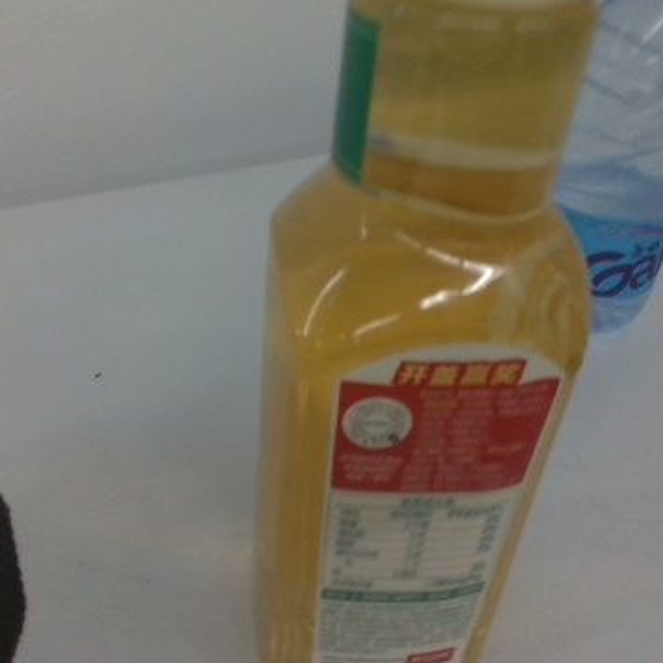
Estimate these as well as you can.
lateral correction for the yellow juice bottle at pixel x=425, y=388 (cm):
1.6 to the right
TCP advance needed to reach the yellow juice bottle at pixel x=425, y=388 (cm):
3.7
